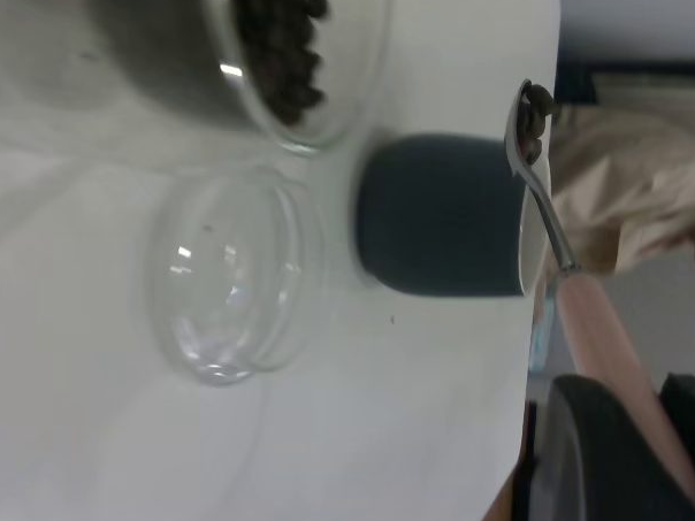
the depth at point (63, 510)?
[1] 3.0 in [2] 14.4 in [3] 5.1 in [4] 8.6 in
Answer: 4
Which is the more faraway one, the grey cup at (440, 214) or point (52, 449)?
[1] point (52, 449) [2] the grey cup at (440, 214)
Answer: 2
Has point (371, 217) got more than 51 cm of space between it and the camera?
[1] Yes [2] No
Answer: 2
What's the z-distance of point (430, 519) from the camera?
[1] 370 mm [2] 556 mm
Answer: 2
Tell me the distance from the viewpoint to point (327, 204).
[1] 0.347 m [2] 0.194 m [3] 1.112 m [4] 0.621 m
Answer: 1
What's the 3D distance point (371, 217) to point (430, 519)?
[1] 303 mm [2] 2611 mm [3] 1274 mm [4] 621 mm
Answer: 1
